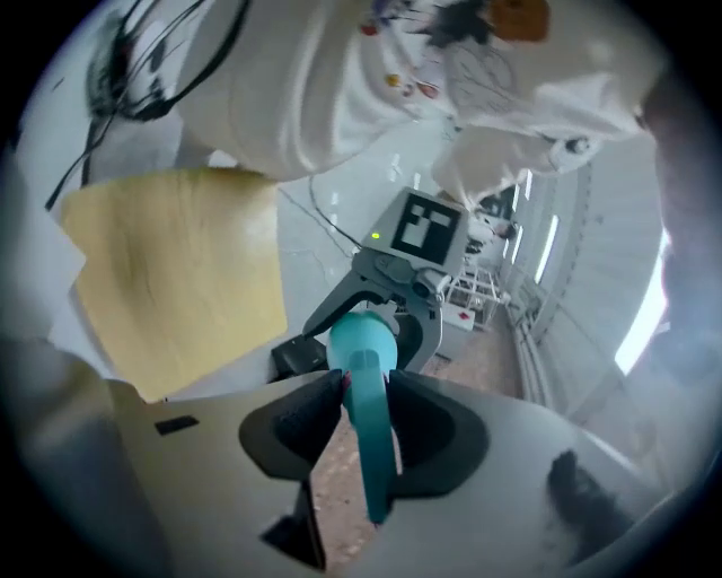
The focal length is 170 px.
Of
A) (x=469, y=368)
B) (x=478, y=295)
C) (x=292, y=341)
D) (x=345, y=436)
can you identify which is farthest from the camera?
(x=478, y=295)

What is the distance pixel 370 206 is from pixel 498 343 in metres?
3.020

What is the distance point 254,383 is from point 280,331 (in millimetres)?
1275

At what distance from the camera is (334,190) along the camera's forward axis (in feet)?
4.941

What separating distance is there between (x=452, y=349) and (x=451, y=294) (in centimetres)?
157.4

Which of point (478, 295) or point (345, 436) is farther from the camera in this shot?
point (478, 295)

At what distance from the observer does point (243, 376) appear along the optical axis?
1.274m

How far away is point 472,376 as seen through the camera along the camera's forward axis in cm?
183.4

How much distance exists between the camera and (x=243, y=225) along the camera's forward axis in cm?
42.9

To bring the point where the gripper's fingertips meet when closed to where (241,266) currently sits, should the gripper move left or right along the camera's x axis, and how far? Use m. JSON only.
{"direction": "left", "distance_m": 0.383}

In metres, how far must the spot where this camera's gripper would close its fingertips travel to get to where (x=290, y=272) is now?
1.499

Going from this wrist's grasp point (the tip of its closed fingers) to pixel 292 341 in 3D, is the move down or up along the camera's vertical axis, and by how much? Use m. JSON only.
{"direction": "down", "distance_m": 0.469}

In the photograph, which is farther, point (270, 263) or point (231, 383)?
point (231, 383)

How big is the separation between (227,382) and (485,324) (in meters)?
3.908

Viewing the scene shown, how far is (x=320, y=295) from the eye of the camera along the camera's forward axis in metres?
1.837

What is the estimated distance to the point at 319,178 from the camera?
133.2cm

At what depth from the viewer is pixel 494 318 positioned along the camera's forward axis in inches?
127.44

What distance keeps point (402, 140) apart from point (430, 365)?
318.8 cm

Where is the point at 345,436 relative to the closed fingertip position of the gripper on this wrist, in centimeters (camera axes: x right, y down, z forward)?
(-16.0, 119.8, 107.4)

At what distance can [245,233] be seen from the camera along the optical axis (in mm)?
443

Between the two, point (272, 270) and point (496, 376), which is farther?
point (496, 376)

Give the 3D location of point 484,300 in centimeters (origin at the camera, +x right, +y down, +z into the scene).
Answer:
(228.5, 22.0, 287.9)

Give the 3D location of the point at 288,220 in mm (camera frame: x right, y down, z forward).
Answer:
(-622, -555, 1252)

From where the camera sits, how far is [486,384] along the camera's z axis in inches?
66.64

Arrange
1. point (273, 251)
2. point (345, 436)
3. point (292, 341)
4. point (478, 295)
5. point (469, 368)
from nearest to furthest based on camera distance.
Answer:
point (273, 251) → point (345, 436) → point (292, 341) → point (469, 368) → point (478, 295)

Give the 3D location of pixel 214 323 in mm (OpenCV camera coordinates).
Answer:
(-480, 109, 434)

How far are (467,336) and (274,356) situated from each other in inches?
85.34
